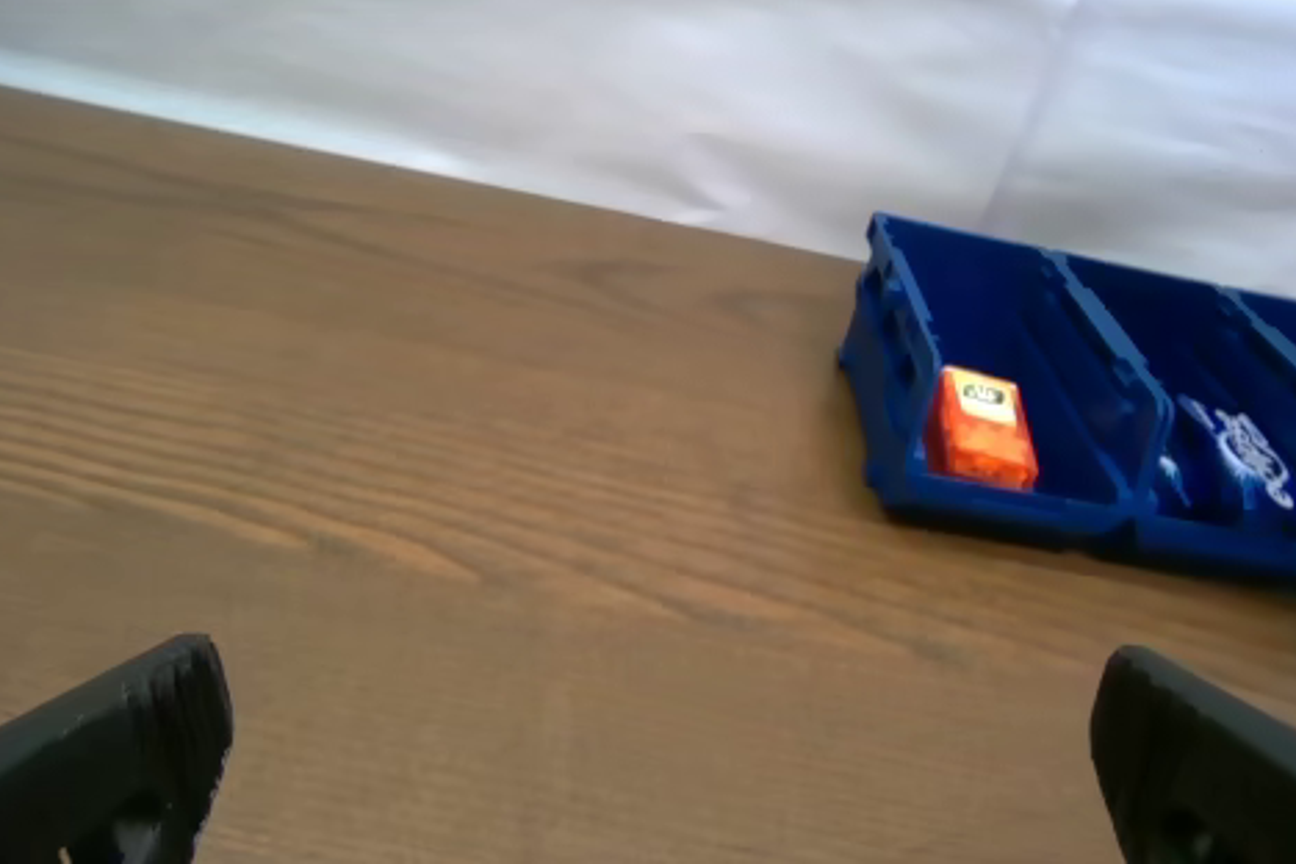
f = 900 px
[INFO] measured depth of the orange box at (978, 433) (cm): 37.9
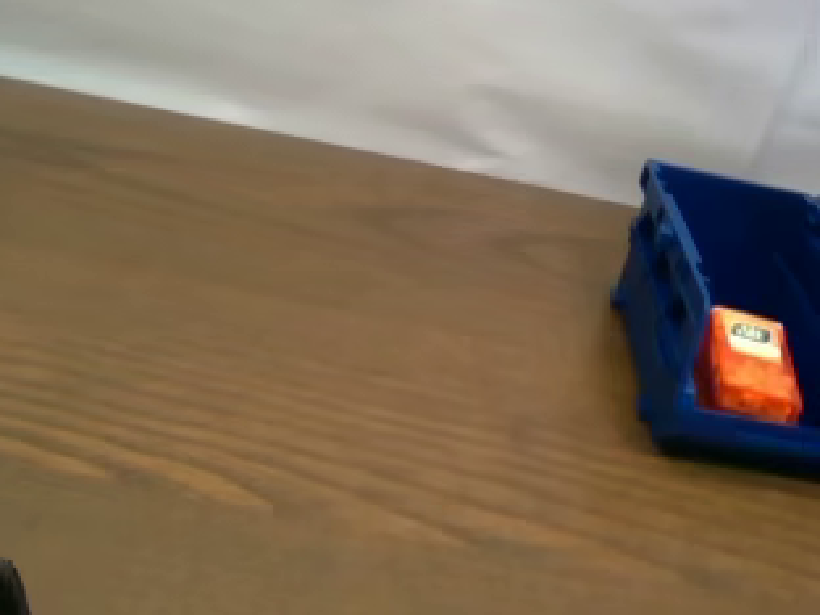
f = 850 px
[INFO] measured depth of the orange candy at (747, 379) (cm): 37.6
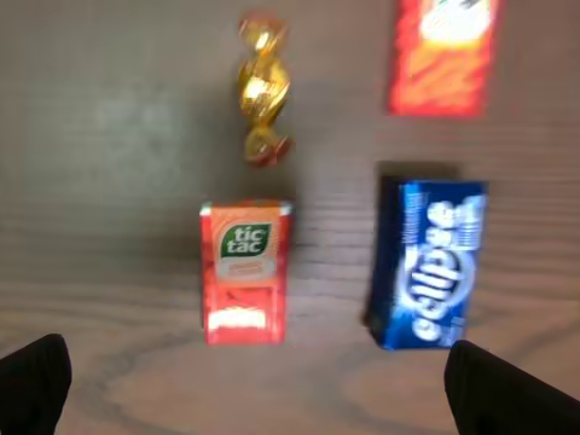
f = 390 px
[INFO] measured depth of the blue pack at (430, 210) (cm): 15.7
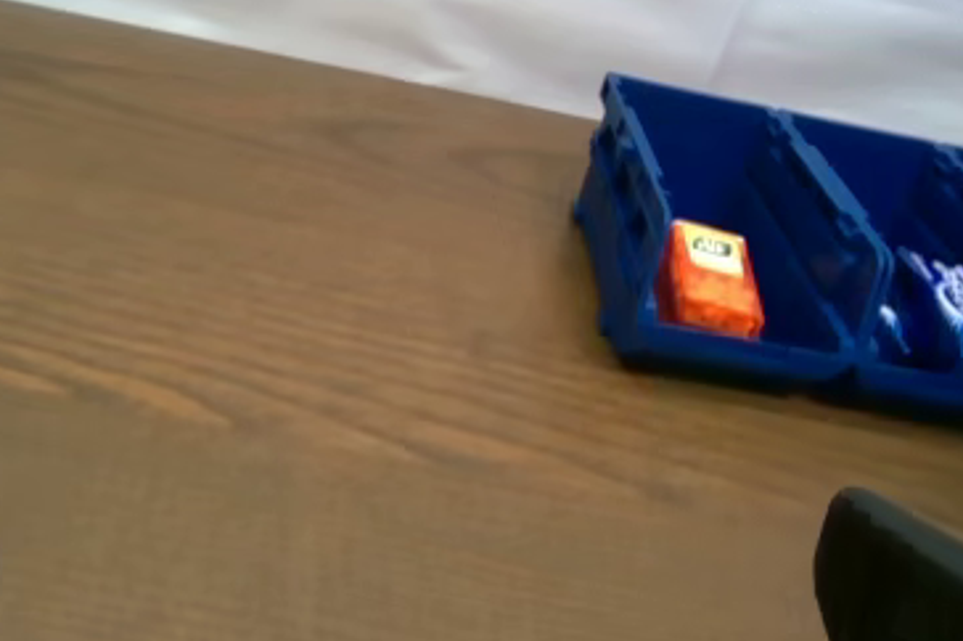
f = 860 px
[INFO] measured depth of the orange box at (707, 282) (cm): 38.0
